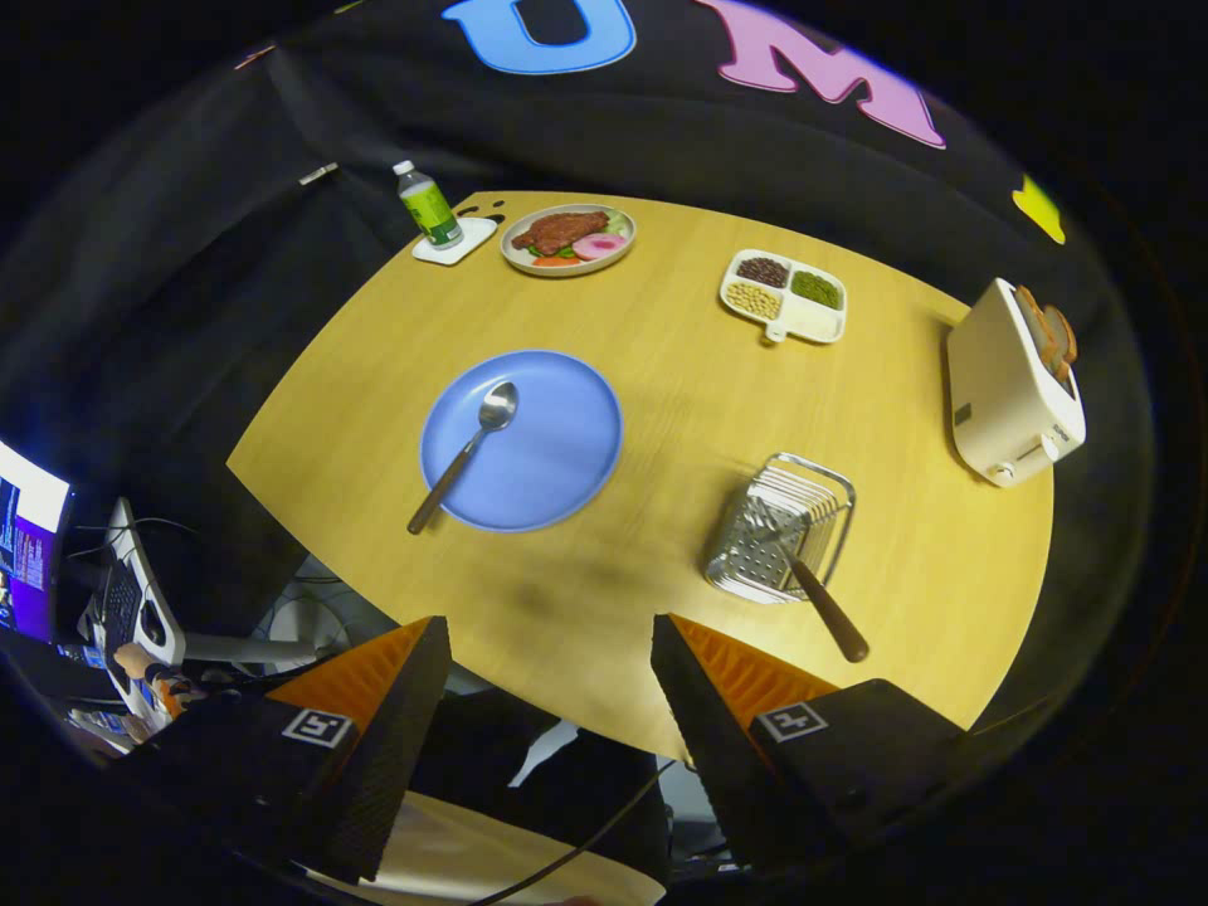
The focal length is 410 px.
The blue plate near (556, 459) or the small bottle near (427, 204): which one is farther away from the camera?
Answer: the small bottle
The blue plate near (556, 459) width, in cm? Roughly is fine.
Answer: ~20 centimeters
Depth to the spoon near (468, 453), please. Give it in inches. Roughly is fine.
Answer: ~15 inches
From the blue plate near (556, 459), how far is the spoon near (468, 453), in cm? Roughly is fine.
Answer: ~8 centimeters
